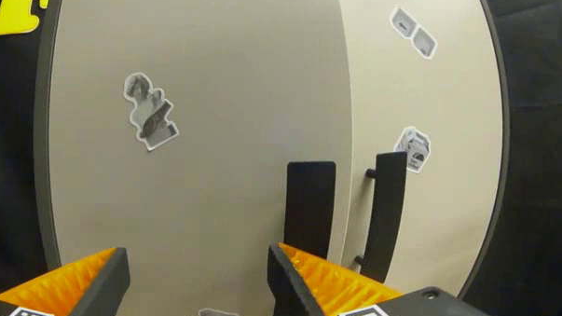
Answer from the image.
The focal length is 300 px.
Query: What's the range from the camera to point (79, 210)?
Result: 19.8 cm.
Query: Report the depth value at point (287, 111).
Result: 19.7 cm.
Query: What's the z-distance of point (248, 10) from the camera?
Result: 18.9 cm.
